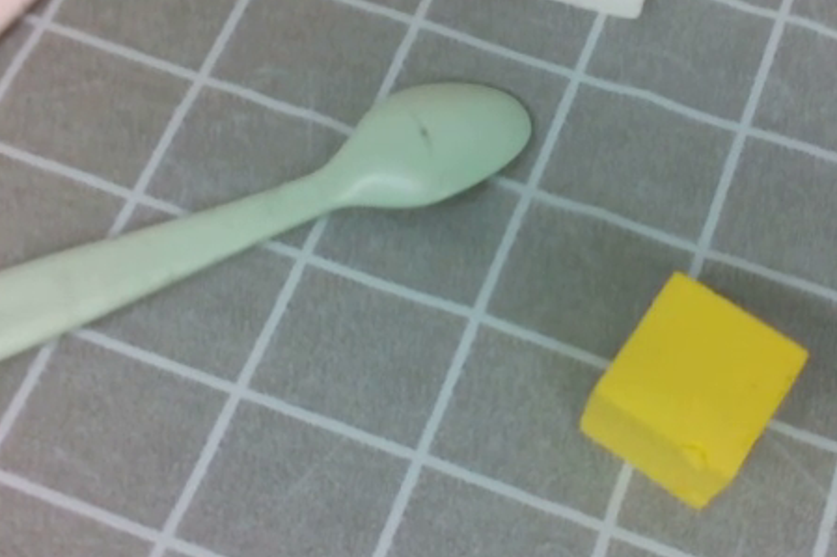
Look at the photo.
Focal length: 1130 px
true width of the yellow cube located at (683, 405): 35 millimetres
